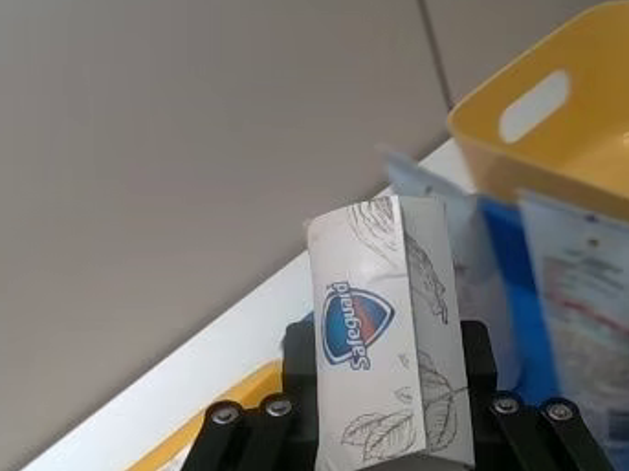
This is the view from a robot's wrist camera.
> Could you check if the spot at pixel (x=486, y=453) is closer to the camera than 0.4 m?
Yes
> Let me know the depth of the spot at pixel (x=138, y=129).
~0.519 m
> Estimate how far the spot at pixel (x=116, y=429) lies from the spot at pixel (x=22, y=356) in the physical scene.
~0.087 m
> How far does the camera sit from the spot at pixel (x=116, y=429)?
~0.539 m
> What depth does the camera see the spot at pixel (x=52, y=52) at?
~0.466 m
